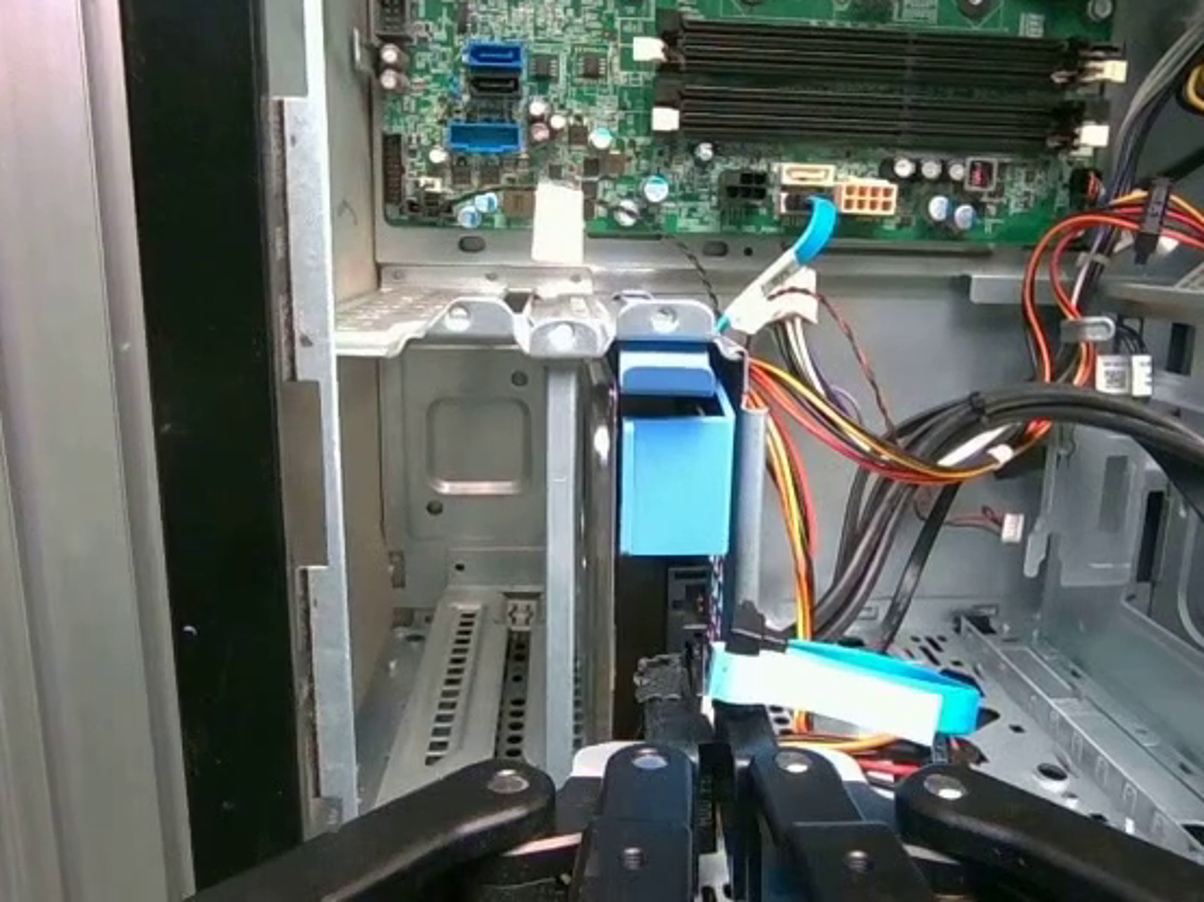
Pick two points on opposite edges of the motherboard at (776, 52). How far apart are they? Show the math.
Real size: about 23.9 cm
Edges: (376, 52), (1113, 52)
Apparent size = 1113 - 376 = 737 px
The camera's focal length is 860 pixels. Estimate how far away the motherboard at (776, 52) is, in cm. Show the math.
Distance = focal length * real size / apparent size = 860 * 23.9 / 737 = 27.9 cm
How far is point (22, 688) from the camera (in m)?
0.319
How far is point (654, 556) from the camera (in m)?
0.168
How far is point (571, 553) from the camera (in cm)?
16.7
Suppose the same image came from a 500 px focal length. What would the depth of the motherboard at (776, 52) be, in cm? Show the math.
Distance = focal length * real size / apparent size = 500 * 23.9 / 737 = 16.2 cm
